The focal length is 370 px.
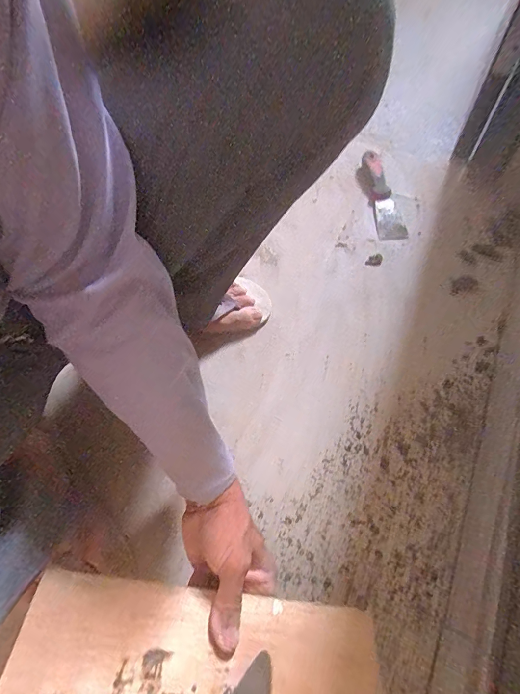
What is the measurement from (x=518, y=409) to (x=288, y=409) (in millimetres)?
301

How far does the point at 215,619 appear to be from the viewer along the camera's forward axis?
287mm

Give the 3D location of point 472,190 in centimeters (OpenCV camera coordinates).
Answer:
(35.7, -26.3, 62.3)

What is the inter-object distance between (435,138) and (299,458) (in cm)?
58.2

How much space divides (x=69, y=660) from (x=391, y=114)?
0.860m

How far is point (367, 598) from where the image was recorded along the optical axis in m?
0.392

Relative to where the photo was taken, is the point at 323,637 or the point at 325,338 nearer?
the point at 323,637

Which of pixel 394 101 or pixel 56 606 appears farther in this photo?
pixel 394 101

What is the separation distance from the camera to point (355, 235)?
634 mm

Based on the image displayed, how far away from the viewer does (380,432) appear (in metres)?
0.478

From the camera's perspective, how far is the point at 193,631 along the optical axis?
0.940ft

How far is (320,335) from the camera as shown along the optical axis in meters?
0.553

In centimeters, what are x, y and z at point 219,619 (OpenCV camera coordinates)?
(-3.1, 21.1, 28.7)

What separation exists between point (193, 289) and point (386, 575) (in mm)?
392

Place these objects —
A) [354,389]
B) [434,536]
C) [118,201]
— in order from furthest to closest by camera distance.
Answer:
[354,389]
[434,536]
[118,201]

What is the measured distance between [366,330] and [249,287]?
18.9 centimetres

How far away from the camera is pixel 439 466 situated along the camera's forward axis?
456 mm

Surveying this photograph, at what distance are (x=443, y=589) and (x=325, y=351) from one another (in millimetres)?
307

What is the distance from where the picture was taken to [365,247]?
0.627m

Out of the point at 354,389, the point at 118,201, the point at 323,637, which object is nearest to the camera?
the point at 118,201

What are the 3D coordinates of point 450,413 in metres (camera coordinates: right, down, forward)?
(0.252, 0.088, 0.490)

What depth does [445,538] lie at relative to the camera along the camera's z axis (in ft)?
1.373

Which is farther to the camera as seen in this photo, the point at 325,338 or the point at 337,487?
the point at 325,338
